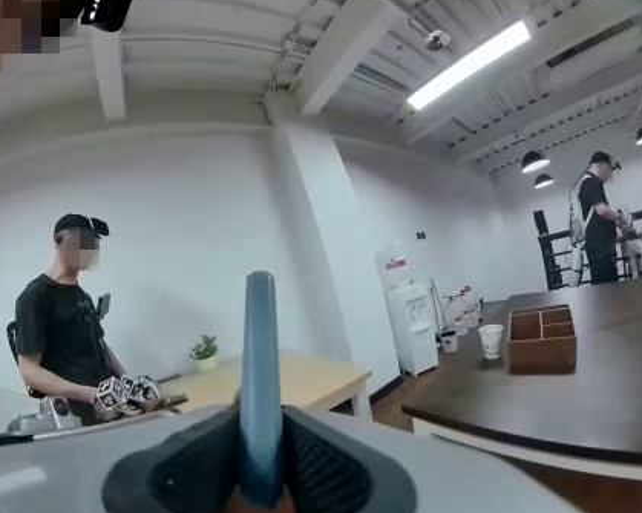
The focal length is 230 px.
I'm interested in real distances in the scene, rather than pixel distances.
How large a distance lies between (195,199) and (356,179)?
5.293ft

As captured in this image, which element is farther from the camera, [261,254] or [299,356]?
[261,254]

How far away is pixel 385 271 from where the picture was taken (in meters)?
2.22

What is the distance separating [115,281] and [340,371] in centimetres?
137.7

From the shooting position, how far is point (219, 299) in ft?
4.63

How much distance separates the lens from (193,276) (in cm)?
134.3

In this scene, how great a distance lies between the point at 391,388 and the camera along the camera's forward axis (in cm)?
183.1

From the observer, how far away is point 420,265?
2.72 metres

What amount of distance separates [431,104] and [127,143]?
10.524 feet

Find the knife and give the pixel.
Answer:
(259,369)

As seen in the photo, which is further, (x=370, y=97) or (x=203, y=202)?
(x=370, y=97)

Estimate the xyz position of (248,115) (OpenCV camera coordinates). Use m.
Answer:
(-0.545, -1.217, 1.791)

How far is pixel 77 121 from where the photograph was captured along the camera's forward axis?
0.98m

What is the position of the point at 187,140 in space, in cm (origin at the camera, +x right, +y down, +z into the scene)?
(-96.2, -94.1, 152.3)

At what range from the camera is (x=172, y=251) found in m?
1.29

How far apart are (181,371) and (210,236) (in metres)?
0.94

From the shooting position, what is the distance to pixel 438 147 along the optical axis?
3.79m

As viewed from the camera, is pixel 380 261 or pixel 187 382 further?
pixel 380 261
